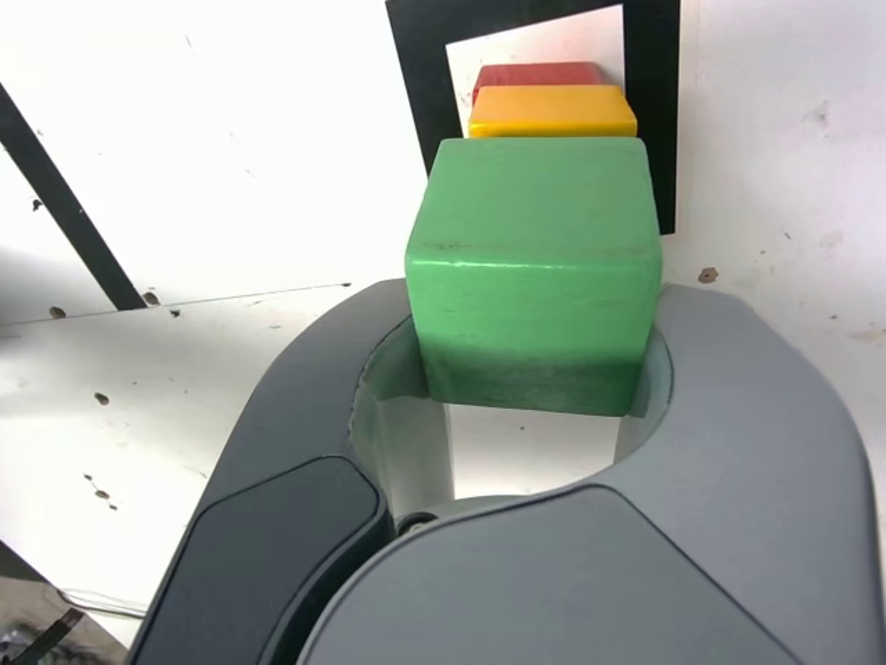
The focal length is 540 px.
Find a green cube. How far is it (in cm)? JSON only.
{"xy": [533, 263], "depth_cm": 8.5}
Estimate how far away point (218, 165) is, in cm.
23.6
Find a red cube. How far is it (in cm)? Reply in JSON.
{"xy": [539, 75], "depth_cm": 17.7}
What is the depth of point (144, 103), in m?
0.223
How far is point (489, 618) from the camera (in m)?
0.052
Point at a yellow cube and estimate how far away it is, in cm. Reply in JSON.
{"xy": [550, 111], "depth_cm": 13.7}
